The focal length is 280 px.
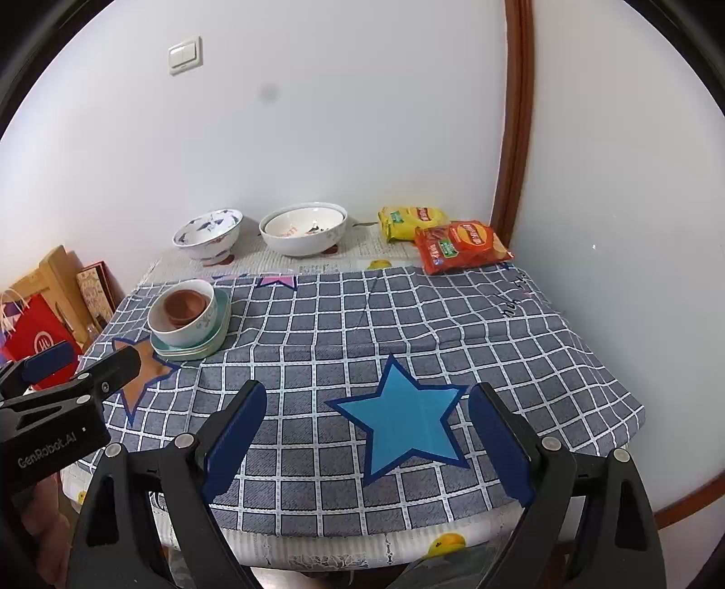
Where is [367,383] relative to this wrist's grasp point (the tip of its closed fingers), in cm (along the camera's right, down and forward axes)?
(-0.2, 6.0, 21.9)

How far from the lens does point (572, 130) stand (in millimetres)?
386

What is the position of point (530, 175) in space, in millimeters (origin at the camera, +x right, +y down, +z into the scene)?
(422, -347, 577)

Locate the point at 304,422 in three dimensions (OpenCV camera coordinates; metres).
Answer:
(-0.075, 0.133, 0.304)

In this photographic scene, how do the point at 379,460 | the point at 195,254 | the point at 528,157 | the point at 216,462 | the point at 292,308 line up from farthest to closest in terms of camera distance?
1. the point at 528,157
2. the point at 195,254
3. the point at 292,308
4. the point at 379,460
5. the point at 216,462

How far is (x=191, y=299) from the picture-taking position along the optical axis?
391 millimetres

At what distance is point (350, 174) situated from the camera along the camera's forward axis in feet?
2.059

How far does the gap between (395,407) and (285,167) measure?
1.907ft

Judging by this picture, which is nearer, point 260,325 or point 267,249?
point 260,325

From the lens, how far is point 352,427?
300 millimetres

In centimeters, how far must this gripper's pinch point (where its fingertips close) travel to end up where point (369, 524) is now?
19.7

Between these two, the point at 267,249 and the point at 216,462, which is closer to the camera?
the point at 216,462

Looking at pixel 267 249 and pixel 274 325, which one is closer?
pixel 274 325

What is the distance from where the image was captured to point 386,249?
1.970ft

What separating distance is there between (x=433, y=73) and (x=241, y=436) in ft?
2.445

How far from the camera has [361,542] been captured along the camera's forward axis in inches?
8.01

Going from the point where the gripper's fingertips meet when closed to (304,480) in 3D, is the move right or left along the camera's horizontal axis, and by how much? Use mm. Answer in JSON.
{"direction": "left", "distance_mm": 69}

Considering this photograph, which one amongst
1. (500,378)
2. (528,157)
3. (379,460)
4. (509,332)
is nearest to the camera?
(379,460)

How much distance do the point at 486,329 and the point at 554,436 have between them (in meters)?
0.192

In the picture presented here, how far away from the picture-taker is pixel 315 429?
0.297 metres

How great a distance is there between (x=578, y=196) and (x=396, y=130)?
1.460ft

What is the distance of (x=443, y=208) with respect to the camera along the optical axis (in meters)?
0.717

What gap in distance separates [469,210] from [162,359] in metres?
0.811

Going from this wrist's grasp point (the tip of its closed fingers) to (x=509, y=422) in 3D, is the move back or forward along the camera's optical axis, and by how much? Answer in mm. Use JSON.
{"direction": "back", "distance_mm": 47}

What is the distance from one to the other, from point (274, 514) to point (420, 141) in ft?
2.492

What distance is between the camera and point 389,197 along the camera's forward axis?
0.681 meters

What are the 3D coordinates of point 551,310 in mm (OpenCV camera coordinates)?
(338, 3, 437)
